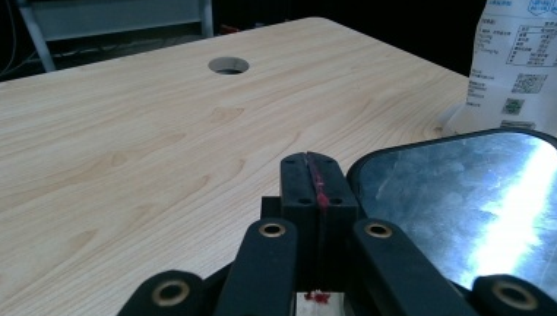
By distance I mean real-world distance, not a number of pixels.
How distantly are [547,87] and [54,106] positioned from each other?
41.5 centimetres

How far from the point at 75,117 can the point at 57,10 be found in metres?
1.307

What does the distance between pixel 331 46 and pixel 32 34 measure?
131.4 cm

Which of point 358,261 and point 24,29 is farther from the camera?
point 24,29

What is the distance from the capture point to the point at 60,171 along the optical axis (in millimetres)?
233

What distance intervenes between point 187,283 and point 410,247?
43mm

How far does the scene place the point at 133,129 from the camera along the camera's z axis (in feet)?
0.915

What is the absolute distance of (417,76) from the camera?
0.411 metres

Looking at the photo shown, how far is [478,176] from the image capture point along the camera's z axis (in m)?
0.098

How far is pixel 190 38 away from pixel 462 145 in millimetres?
1680

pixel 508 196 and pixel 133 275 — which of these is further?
pixel 133 275

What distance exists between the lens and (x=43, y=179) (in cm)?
22.6

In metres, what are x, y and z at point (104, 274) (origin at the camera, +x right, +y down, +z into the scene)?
(-0.099, 0.066, 0.178)

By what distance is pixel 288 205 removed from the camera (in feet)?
0.256

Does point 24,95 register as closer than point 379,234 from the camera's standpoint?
No

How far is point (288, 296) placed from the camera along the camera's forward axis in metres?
0.052

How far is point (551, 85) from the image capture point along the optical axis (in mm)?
237

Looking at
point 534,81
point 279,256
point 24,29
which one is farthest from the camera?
point 24,29

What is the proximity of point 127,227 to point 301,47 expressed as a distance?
0.343m

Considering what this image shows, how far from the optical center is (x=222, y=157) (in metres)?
0.262

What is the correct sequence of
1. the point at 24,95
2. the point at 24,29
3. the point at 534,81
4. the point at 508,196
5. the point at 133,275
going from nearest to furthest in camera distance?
the point at 508,196 → the point at 133,275 → the point at 534,81 → the point at 24,95 → the point at 24,29

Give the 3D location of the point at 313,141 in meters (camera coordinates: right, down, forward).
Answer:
(0.032, -0.015, 0.289)

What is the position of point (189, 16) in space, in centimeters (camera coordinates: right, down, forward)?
(-43.5, -68.8, 154.8)
